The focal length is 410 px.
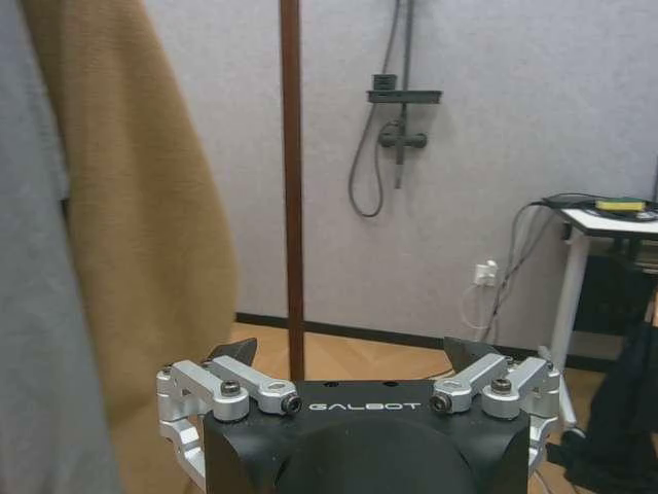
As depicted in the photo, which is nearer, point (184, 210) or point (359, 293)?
point (184, 210)

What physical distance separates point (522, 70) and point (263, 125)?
1049 millimetres

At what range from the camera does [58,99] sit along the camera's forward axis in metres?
0.331

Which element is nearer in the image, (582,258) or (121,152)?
(121,152)

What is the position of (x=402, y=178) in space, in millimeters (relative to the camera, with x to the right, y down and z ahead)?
(298, -307, 1700)

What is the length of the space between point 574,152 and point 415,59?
2.295ft

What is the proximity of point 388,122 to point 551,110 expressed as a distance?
23.88 inches

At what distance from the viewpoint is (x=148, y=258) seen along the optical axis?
379mm

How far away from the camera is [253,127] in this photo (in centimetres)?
178.5

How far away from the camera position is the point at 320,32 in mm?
1608

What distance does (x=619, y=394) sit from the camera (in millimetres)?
1085

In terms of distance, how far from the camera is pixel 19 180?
0.288m

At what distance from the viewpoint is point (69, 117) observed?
0.335 meters

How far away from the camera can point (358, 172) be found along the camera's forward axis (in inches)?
68.10

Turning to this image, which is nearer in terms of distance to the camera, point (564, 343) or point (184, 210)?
point (184, 210)

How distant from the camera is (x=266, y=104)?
1743 mm

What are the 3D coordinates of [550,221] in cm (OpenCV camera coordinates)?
(86.7, -11.8, 159.5)

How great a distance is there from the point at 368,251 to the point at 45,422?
1.561 metres

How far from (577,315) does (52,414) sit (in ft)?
5.363

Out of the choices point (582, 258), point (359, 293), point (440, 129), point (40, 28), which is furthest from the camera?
point (359, 293)

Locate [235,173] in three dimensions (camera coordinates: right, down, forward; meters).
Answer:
(-0.440, -0.361, 1.867)

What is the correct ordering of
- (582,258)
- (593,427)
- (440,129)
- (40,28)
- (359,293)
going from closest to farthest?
1. (40,28)
2. (593,427)
3. (582,258)
4. (440,129)
5. (359,293)

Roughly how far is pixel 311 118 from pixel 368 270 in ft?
2.321
